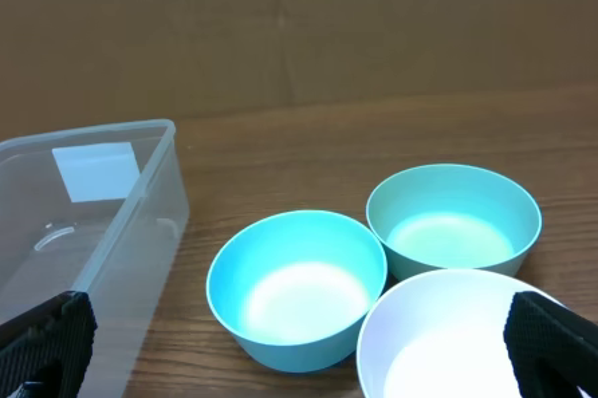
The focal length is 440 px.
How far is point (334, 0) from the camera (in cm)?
55.6
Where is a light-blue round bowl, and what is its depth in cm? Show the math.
Position in the image: (299, 268)
Edge pixels: (258, 361), (326, 212)
Size in pixels = √((326 - 258)² + (361 - 212)²) = 164 px
Real size ≈ 11.8 cm
Depth = focal length × real size / size in pixels = 440 × 11.8 / 164 = 31.7 cm
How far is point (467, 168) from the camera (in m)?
0.356
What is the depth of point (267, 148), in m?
0.543
